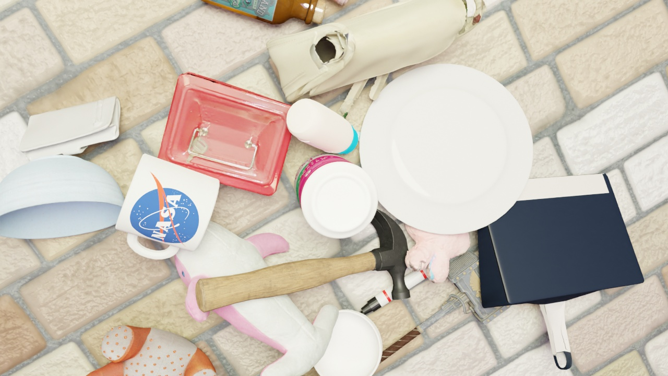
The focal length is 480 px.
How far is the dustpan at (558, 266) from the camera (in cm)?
70.9
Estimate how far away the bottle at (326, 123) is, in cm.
62.5
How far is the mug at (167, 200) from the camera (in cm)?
56.4
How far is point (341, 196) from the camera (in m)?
0.565
